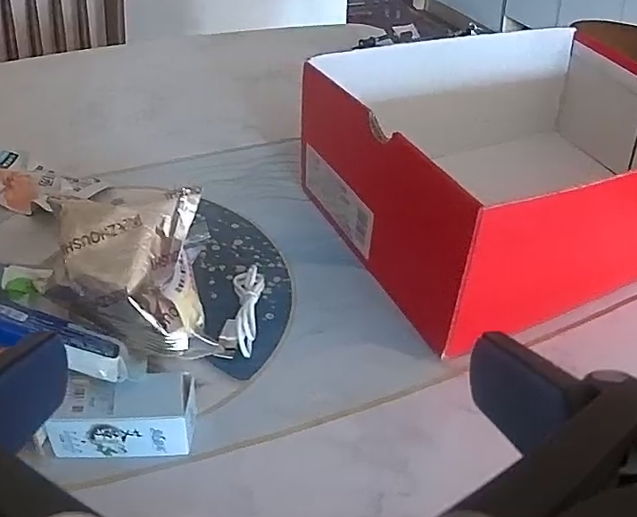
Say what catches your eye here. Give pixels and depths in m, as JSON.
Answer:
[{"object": "dark round mat", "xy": [275, 276], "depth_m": 0.440}]

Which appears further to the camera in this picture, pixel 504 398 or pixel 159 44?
pixel 159 44

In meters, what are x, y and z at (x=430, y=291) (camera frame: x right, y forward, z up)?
(0.064, 0.377, -0.019)

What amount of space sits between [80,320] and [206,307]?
0.09m

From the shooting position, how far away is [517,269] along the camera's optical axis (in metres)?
0.36

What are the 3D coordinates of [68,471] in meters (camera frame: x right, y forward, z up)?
(-0.123, 0.305, -0.109)

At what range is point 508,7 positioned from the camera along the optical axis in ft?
8.80

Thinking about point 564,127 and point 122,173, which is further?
point 564,127

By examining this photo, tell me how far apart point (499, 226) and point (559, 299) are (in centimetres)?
10.4

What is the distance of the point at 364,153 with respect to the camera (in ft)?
1.35

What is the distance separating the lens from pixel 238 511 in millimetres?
301

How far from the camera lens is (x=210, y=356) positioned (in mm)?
378

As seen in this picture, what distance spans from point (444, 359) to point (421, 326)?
2.5cm

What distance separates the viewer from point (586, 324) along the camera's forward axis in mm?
410

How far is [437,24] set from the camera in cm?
307.3

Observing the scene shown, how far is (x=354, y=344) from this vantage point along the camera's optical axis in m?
0.39

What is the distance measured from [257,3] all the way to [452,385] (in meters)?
1.29

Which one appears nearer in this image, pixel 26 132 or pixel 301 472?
pixel 301 472
